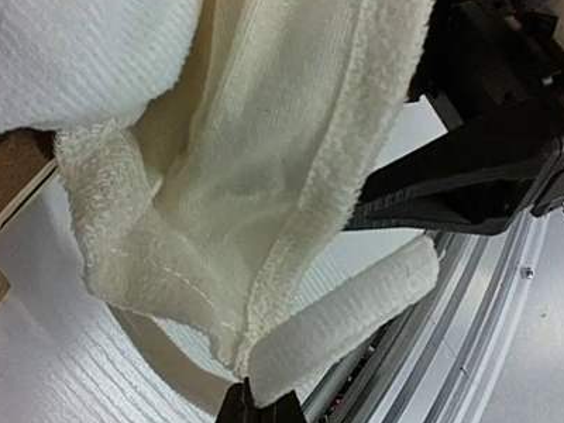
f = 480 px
[request] Depth reading at the point at [368, 346]? (Unit: m)
[reply] Approx. 0.259 m.
[request] What depth does the camera see the point at [363, 353] at? (Unit: m)
[reply] Approx. 0.255 m.
[request] how far is the point at [7, 240] from the point at [6, 315] in real life
(Unit: m)
[reply] Approx. 0.028 m.
[request] How far off is the point at [415, 370] from the point at [556, 251]? (Unit: m)
[reply] Approx. 0.255 m.
[request] I want the one farther from the camera, the point at [6, 315] or the point at [363, 292].
[reply] The point at [6, 315].
[request] Pick the nearer of the point at [7, 240] and the point at [556, 251].
[reply] The point at [7, 240].
[request] How far apart, point to point, are the point at [363, 353] and the point at [368, 346]? (Unit: m)
[reply] Approx. 0.006 m.
[request] i need the depth for the point at [415, 370]
(Unit: m)
[reply] Approx. 0.264 m.
